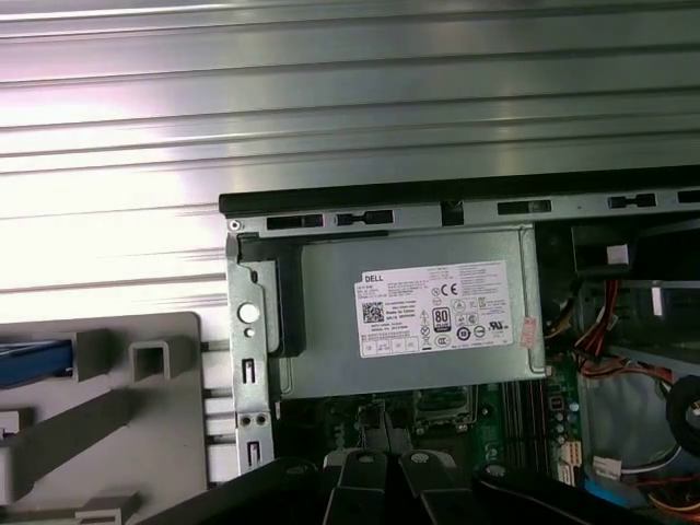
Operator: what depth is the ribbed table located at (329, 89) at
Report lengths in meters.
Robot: 0.380
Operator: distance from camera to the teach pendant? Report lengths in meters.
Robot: no teach pendant visible
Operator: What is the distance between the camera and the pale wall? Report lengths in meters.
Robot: pale wall not visible
